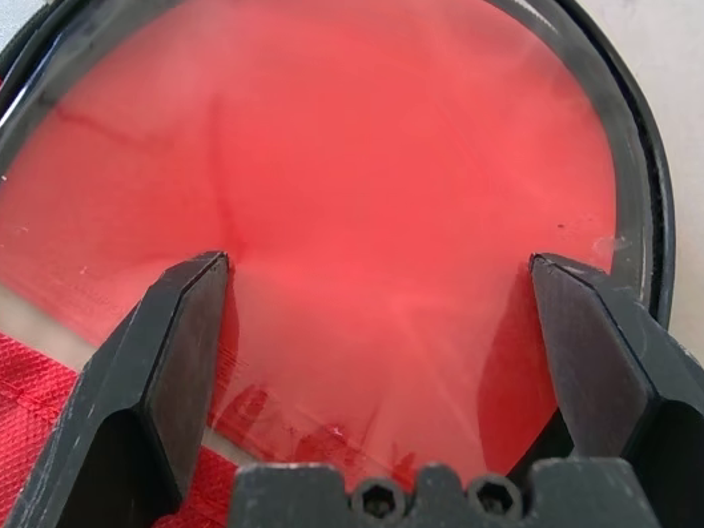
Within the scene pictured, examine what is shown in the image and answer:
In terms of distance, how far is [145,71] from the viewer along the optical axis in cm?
15.2

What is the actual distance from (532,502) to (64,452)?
58 mm

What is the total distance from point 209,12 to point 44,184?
7.2cm

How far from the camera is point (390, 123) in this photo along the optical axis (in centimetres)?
15.4

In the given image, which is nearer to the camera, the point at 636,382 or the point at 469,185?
the point at 636,382

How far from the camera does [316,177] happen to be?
0.15 m

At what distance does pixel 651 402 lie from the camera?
79 mm

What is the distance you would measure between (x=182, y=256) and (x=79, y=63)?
70 millimetres

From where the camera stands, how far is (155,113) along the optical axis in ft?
0.49

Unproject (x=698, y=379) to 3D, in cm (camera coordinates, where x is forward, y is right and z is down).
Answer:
(8.0, 5.2, 1.7)

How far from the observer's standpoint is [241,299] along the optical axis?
0.13 m

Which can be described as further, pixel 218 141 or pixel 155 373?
pixel 218 141

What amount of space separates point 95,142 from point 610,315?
0.14 m

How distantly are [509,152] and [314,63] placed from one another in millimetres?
65

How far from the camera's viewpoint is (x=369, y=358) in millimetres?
131

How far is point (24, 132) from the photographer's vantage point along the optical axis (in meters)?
0.14

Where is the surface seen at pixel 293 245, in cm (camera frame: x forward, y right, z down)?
(14.0, -1.6, -0.5)

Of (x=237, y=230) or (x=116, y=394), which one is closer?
(x=116, y=394)

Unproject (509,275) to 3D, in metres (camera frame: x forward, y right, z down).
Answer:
(0.140, 0.041, 0.003)

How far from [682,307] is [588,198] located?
1.46 inches

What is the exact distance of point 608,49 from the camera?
16.8cm
